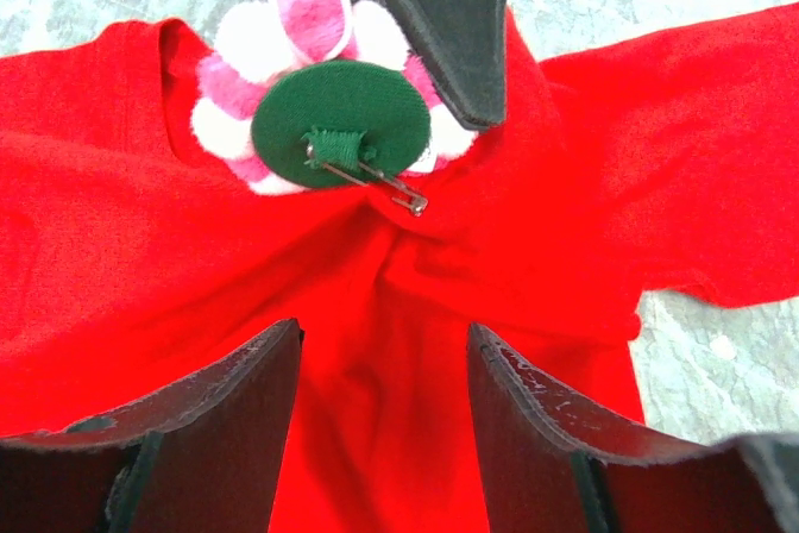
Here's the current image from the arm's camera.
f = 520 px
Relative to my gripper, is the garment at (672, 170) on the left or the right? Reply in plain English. To center on the garment at (672, 170), the arm must translate right.
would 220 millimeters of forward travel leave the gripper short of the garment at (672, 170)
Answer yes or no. no
